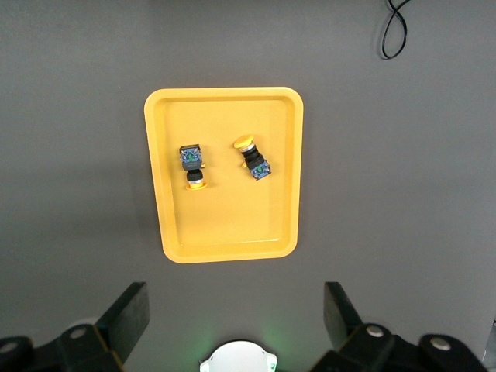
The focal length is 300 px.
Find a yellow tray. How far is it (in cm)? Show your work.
Pixel: (242, 217)
Endpoints: (223, 88), (227, 259)
Size in pixels = sqrt((227 - 223)^2 + (259 - 88)^2) = 171 px
Real size: about 33.7 cm
Distance = focal length * real size / size in pixels = 300 * 33.7 / 171 = 59.1 cm
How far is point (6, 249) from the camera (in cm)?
59.8
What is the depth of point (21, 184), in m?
0.55
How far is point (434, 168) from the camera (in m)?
0.60
